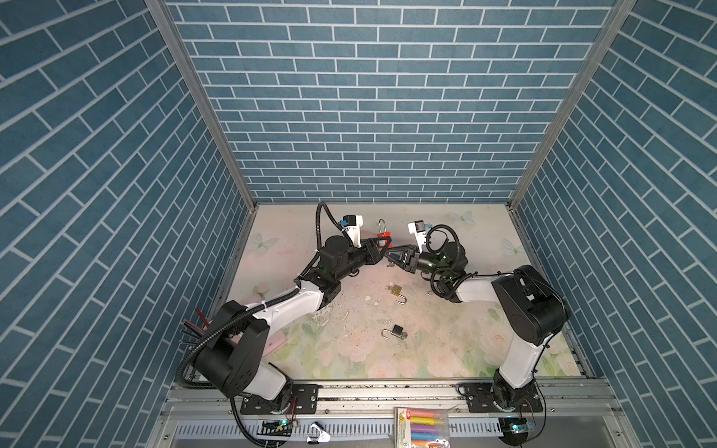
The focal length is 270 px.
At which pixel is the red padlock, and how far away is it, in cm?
(385, 235), 79.4 cm
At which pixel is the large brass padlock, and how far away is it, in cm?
(396, 289), 96.1 cm
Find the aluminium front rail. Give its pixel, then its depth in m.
(597, 398), 0.772 m
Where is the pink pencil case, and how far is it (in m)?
(279, 338), 0.829 m
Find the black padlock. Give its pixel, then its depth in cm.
(398, 331), 86.8 cm
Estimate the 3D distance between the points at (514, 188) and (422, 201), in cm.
40.5
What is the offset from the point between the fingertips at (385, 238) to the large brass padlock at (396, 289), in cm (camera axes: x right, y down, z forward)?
4.5, 18.1, 14.5
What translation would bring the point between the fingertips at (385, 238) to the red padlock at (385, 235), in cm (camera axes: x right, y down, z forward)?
-0.1, -1.2, -2.2
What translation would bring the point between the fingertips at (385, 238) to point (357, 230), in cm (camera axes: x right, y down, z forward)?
-7.9, -2.6, -7.0
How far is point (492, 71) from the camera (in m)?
0.848
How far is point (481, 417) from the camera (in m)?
0.731
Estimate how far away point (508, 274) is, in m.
0.574
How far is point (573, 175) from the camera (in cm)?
91.3
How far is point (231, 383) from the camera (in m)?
0.426
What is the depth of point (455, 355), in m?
0.832
